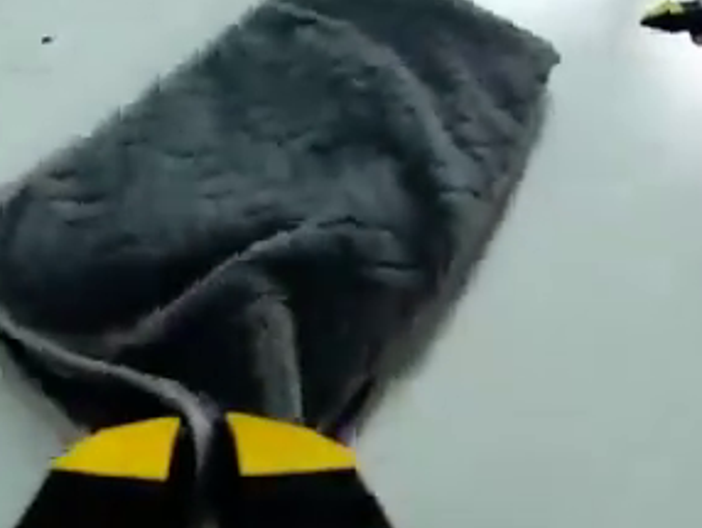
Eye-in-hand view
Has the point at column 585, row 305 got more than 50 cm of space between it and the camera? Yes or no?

no

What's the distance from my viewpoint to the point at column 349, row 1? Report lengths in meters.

about 0.297 m

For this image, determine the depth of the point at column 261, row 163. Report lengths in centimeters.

about 21.6 cm

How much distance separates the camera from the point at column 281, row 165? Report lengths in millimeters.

about 217 mm

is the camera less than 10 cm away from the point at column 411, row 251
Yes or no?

no

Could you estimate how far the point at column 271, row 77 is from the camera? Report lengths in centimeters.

about 25.2 cm

